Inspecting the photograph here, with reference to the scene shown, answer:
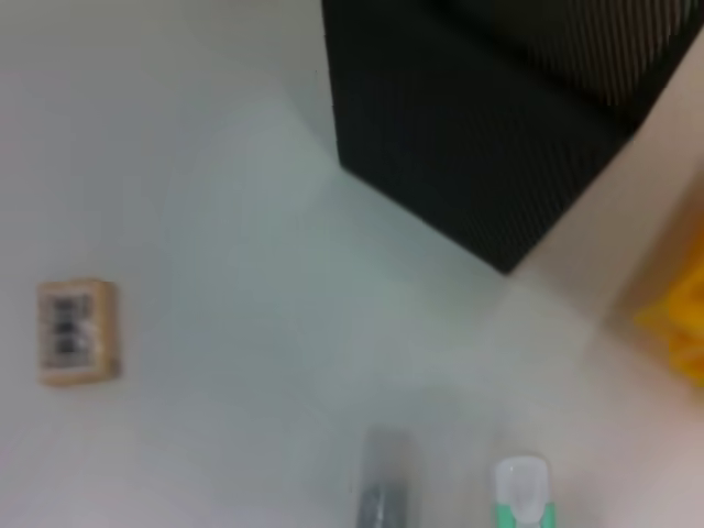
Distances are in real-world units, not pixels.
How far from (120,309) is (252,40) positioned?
108mm

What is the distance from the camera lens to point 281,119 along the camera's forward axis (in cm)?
23.9

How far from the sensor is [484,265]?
228 mm

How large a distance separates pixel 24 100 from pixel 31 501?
13.7 cm

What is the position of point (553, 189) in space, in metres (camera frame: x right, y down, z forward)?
(0.046, -0.018, 0.158)

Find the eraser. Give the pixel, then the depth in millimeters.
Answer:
(76, 329), 211 millimeters

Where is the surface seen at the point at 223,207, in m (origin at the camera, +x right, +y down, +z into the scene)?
(-0.047, -0.020, 0.232)

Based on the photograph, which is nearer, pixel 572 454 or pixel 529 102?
pixel 529 102

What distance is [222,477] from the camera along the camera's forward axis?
21.3cm

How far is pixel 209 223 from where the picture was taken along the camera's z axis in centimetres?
23.1

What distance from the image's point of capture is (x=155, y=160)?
0.773ft

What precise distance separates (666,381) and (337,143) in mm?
132

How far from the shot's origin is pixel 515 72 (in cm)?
12.8

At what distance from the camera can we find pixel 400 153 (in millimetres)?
193

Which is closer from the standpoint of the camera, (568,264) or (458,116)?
(458,116)

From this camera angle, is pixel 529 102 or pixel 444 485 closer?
pixel 529 102

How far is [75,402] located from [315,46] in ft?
0.486

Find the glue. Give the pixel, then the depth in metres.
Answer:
[382,508], 0.207 metres

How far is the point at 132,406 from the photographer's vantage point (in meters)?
0.218
